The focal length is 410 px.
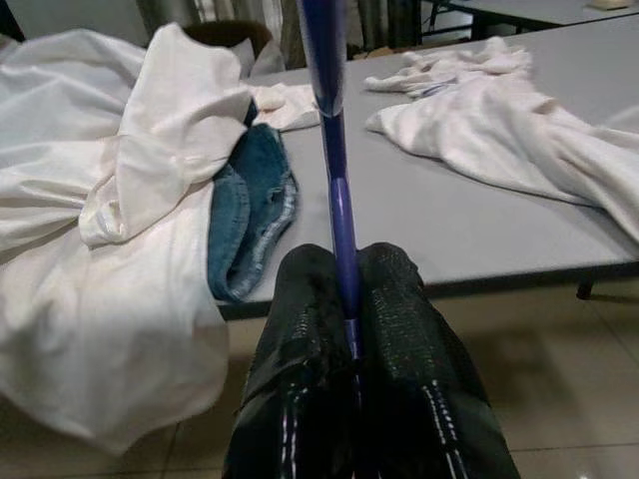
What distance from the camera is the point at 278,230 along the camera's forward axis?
1.023 ft

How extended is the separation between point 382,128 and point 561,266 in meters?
0.270

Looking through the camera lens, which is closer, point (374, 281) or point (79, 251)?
point (374, 281)

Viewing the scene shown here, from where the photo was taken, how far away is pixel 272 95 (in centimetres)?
59.7

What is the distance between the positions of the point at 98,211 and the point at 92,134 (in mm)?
99

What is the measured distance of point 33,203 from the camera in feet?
0.927

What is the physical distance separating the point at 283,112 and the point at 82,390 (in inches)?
16.37

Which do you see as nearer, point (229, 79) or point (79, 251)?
point (79, 251)

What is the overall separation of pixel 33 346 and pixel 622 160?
41.1 centimetres

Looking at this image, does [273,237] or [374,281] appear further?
[273,237]

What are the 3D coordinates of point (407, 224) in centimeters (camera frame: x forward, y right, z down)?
(30.8, 6.8, -1.3)

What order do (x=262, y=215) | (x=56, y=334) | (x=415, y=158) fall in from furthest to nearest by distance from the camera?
(x=415, y=158)
(x=262, y=215)
(x=56, y=334)

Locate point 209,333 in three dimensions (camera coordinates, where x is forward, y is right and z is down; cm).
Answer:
(26.7, -7.2, 6.1)

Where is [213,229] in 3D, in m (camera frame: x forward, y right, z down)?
(0.292, -0.076, -0.009)

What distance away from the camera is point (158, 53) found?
1.206 feet

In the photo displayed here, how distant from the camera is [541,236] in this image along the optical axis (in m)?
0.270

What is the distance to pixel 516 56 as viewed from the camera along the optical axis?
22.78 inches

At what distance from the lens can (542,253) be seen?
25.6cm

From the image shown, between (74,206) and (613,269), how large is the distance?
13.95 inches

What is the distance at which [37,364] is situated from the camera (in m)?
0.258

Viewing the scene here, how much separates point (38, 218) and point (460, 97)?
0.404 metres

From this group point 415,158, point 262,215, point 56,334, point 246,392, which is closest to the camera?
point 246,392

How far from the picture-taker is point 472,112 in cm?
40.2
